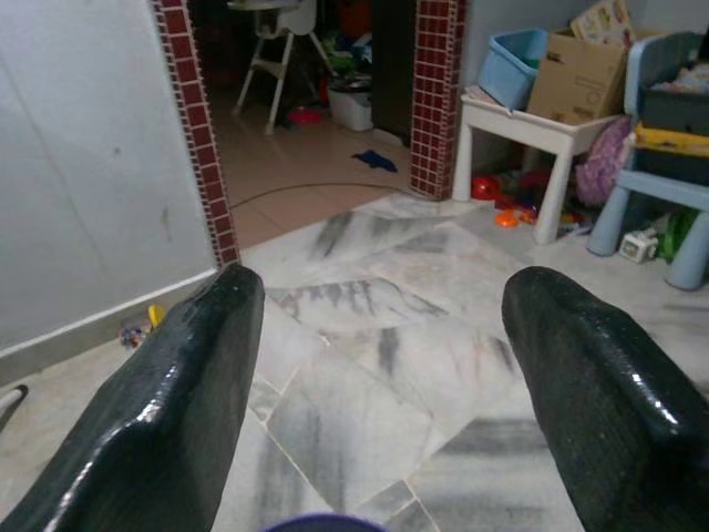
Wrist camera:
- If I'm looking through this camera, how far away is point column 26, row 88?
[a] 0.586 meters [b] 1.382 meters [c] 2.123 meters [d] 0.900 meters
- d
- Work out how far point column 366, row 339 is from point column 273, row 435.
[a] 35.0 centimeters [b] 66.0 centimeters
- a
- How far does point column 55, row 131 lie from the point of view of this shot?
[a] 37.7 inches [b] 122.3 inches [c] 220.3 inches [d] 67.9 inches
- a
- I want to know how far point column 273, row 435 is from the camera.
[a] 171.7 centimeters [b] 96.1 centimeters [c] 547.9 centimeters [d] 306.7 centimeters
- b
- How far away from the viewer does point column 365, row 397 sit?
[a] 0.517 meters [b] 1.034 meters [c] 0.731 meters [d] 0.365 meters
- b
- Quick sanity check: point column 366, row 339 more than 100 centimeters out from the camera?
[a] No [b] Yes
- b
